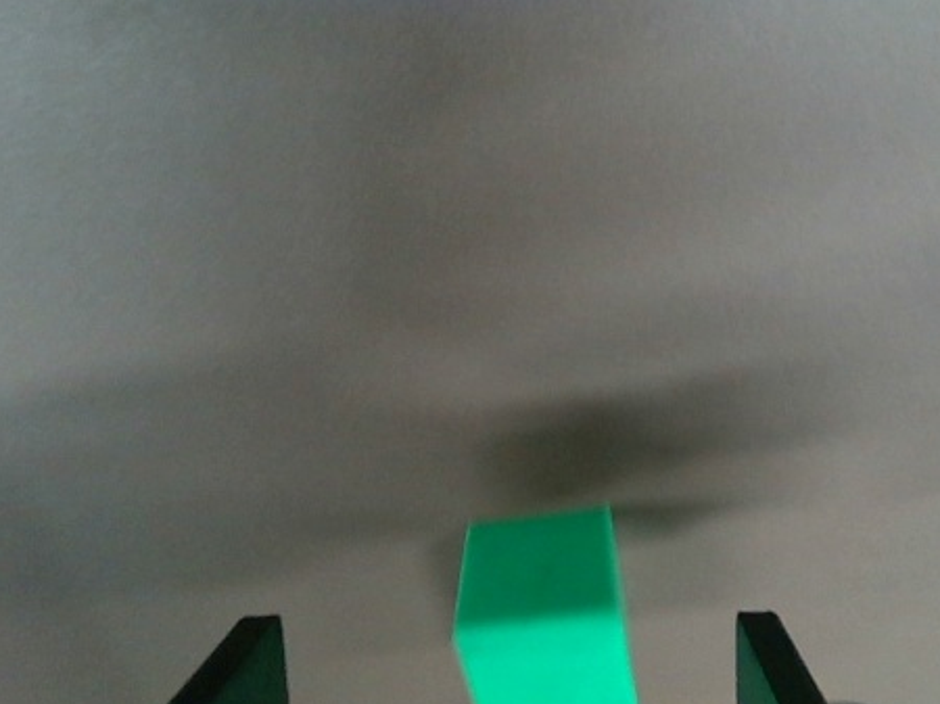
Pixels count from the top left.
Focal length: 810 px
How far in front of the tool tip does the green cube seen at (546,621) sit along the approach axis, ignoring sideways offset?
Still 0.9 centimetres.
